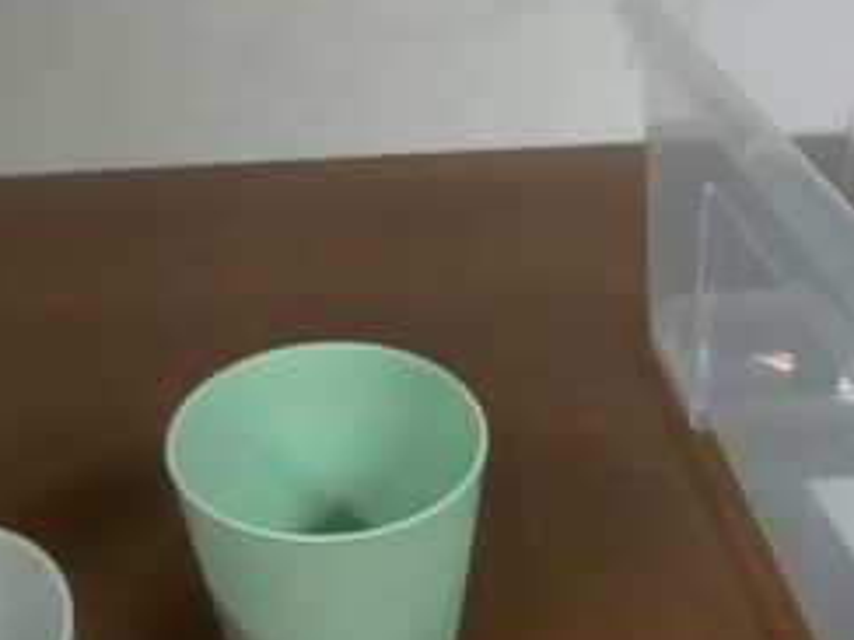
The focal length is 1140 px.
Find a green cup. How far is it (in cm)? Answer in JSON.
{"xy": [330, 435], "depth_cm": 31.4}
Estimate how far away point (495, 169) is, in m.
0.60
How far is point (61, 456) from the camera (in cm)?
41.2
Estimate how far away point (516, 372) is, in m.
0.44
